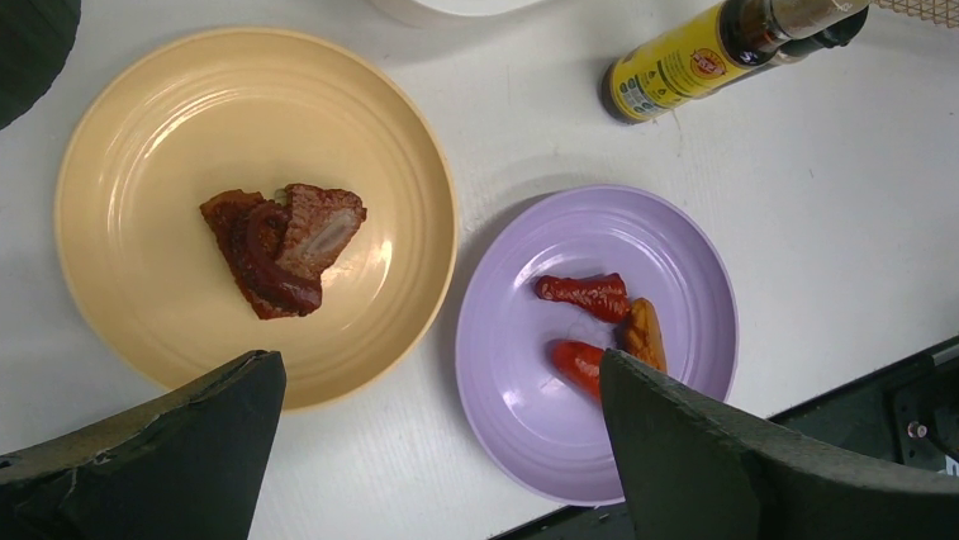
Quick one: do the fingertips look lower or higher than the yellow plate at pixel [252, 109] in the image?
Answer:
lower
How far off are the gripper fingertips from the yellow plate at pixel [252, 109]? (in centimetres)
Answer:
21.6
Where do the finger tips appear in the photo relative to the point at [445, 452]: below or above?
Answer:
above
